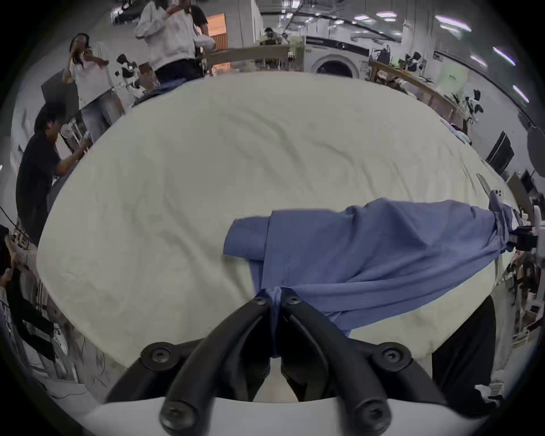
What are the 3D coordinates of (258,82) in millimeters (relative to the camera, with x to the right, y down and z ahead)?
(-51, -496, 452)

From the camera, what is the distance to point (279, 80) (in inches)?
18.45

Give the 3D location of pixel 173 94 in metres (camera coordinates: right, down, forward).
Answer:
(-0.435, -0.545, 0.479)

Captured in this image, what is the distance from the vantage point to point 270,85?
1.392 feet

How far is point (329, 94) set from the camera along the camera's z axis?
389 millimetres

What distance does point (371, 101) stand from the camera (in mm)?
401

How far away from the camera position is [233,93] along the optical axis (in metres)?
0.378

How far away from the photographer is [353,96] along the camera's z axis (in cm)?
40.2

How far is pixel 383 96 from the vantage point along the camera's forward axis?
47.9 centimetres

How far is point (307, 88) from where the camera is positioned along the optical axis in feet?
1.351

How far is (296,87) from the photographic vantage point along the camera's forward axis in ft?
1.353
